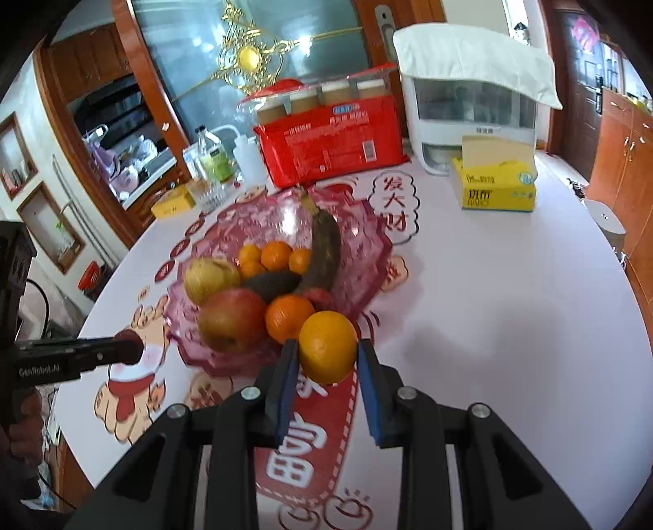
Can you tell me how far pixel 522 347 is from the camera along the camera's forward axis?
192 millimetres

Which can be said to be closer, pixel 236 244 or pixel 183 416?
pixel 183 416

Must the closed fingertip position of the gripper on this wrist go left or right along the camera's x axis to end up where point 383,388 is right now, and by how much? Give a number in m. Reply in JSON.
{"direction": "right", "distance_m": 0.019}

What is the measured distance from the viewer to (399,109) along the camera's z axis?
0.437 meters

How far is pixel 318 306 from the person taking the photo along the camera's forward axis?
0.769ft

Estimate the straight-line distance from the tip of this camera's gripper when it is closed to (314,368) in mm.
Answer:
20

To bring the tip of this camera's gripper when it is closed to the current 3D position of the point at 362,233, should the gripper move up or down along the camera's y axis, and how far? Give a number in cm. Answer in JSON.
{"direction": "up", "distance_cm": 9.1}

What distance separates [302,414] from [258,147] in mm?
590

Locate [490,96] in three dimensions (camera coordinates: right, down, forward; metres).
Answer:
(0.277, -0.313, 0.264)

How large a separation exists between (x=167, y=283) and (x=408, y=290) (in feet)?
1.407

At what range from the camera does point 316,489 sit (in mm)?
163

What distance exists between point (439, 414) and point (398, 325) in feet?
0.623

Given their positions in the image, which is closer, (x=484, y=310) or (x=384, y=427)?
(x=384, y=427)

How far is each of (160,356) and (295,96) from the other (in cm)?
51.2

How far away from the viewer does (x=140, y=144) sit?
1.226 metres

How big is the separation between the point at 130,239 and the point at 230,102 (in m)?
1.075

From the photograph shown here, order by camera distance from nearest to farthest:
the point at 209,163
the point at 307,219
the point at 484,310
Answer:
1. the point at 484,310
2. the point at 307,219
3. the point at 209,163

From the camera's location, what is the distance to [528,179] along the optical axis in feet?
0.870

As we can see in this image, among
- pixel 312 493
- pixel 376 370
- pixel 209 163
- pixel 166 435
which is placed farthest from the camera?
pixel 209 163

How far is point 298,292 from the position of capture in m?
0.262

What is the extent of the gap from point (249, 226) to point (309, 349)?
29.6 centimetres

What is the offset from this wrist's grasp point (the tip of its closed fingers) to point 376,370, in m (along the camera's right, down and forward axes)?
(0.019, 0.000, -0.035)

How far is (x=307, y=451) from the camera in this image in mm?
189

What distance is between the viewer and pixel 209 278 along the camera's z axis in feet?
0.811

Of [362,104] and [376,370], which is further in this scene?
[362,104]

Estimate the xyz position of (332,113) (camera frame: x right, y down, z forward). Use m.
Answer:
(0.010, -0.312, 0.391)

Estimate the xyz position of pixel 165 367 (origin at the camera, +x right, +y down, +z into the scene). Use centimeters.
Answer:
(-23.1, 12.4, 28.5)
